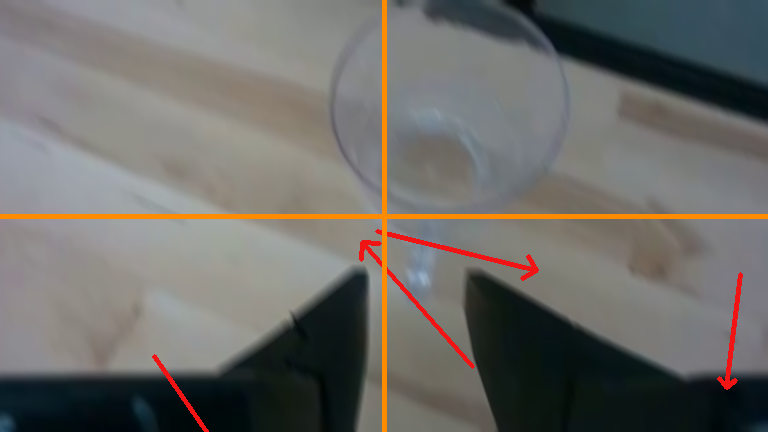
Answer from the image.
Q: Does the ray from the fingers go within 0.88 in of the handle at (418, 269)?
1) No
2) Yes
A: 1
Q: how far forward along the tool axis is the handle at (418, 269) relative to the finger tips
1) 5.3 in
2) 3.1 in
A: 2
